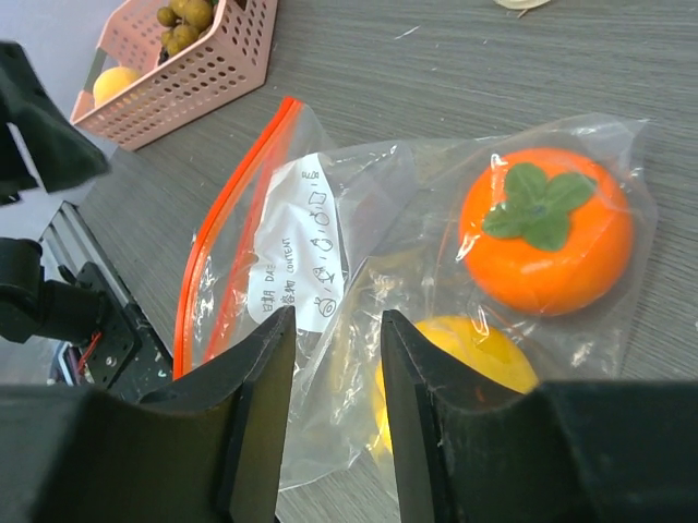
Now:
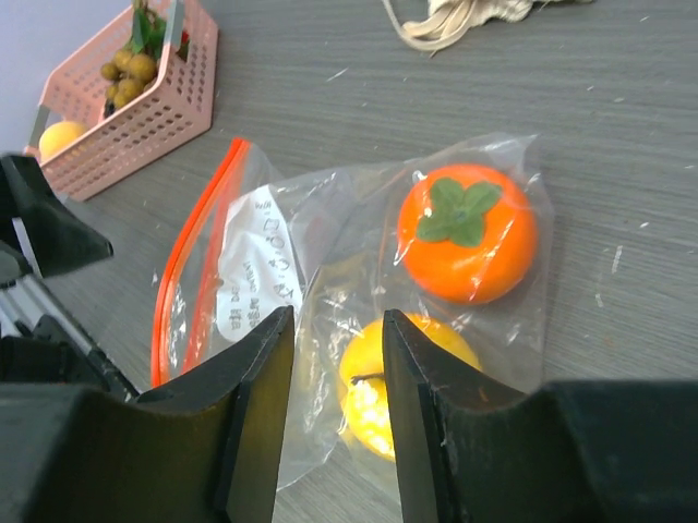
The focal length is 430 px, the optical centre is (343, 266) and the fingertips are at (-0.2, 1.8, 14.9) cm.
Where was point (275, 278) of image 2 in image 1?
[315, 259]
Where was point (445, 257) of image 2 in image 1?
[515, 259]
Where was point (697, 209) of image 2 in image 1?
out of view
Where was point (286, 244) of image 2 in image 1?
[331, 222]
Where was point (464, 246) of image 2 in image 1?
[540, 248]
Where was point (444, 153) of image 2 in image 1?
[529, 133]
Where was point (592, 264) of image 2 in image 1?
[695, 284]
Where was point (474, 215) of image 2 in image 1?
[557, 212]
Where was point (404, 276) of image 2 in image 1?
[464, 276]
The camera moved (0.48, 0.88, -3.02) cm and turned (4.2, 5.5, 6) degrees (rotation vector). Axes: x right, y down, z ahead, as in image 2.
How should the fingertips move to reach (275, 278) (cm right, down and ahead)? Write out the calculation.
Match in image 1: (315, 259)
Lens distortion: small
Without the rotation = (315, 259) rotated by (-4.2, -5.5, -6) degrees = (274, 296)
Parallax in y = 296 - 278 = 18 px
Pixels from centre = 296 - 266 = 30 px
Depth = (focal length * move down - pixels from centre * move ahead) / parallax = (430 * 0.88 - 30 * (-3.02)) / 18 = (378.4 - (-90.6)) / 18 = 469 / 18 = 26.1 cm
Right of the camera = (x - centre x) * depth / focal length = (275 - 343) * 26.1 / 430 = -4.1 cm
Down from the camera = (y - centre y) * depth / focal length = (278 - 266) * 26.1 / 430 = 0.7 cm
From the fingertips = (right, down, depth) - fingertips = (-4.1, 0.7, 26.1) - (-0.2, 1.8, 14.9) = (-3.9, -1.1, 11.2) cm
Would the fingertips close on that exact spot? no
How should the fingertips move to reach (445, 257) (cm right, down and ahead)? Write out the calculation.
Match in image 1: (515, 259)
Lens distortion: small
Without the rotation = (515, 259) rotated by (-4.2, -5.5, -6) degrees = (469, 275)
Parallax in x = 469 - 445 = 24 px
Pixels from centre = 469 - 343 = 126 px
Depth = (focal length * move right - pixels from centre * move ahead) / parallax = (430 * 0.48 - 126 * (-3.02)) / 24 = (206.4 - (-380.52)) / 24 = 586.92 / 24 = 24.5 cm
Right of the camera = (x - centre x) * depth / focal length = (445 - 343) * 24.5 / 430 = 5.8 cm
Down from the camera = (y - centre y) * depth / focal length = (257 - 266) * 24.5 / 430 = -0.5 cm
From the fingertips = (right, down, depth) - fingertips = (5.8, -0.5, 24.5) - (-0.2, 1.8, 14.9) = (6.0, -2.3, 9.6) cm
Would the fingertips close on that exact spot? no
